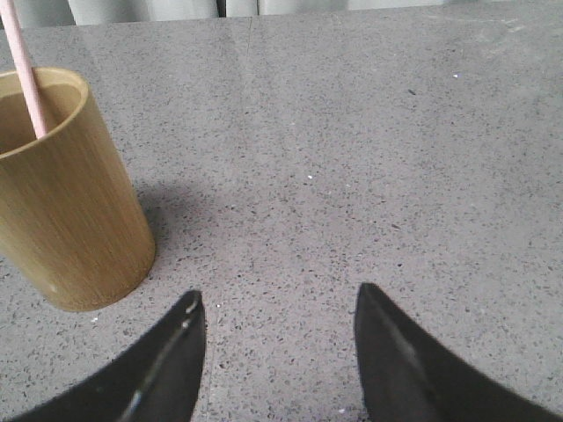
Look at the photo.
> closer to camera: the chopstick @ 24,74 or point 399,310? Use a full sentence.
Comparing how far the chopstick @ 24,74 and point 399,310 are from the camera, the nearer is point 399,310.
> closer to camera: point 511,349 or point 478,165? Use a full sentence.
Comparing how far point 511,349 and point 478,165 are from the camera, the nearer is point 511,349.
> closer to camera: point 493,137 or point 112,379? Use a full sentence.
Comparing how far point 493,137 and point 112,379 are from the camera, the nearer is point 112,379.
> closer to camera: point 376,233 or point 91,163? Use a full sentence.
Comparing how far point 376,233 and point 91,163 are from the camera, the nearer is point 91,163.
